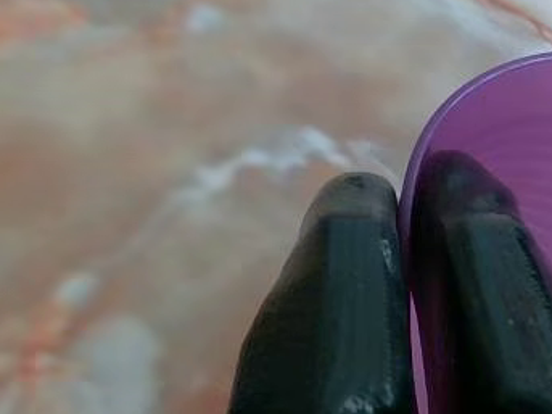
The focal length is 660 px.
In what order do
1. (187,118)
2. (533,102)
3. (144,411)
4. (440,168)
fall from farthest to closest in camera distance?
(187,118) > (144,411) > (533,102) > (440,168)

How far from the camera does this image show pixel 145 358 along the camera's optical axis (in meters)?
0.206

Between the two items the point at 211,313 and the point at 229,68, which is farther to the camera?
the point at 229,68

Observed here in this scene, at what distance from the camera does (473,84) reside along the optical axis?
0.388ft

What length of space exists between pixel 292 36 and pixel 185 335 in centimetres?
15.0

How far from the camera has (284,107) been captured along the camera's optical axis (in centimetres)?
26.8

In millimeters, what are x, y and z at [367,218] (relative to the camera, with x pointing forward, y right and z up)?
(76, 11, -1)

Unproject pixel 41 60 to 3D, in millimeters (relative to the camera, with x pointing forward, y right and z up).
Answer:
(296, -103, 65)

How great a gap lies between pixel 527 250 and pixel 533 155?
0.210 feet

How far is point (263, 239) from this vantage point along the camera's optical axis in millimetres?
229

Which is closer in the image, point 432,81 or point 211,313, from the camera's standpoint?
point 211,313

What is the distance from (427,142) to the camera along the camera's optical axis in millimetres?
110

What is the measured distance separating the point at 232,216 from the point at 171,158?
0.124ft

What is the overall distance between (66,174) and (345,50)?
12.7 centimetres

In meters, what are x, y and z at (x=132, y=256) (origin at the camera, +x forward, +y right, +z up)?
(0.229, -0.048, -0.016)

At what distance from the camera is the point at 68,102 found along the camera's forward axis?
0.914 ft

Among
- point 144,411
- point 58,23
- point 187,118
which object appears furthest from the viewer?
point 58,23

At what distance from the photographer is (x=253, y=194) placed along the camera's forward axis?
0.791 feet

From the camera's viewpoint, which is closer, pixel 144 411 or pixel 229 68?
pixel 144 411

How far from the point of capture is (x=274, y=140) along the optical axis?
257mm

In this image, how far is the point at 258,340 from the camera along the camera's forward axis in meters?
0.068

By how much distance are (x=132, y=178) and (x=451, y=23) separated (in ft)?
0.526

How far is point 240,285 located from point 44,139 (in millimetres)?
106
